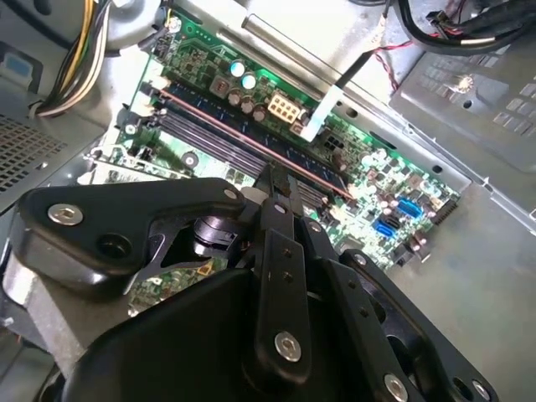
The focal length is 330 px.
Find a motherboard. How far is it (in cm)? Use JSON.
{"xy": [213, 115], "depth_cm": 19.0}
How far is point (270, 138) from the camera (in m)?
0.21
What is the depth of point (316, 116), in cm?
20.2
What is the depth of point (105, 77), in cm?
21.4
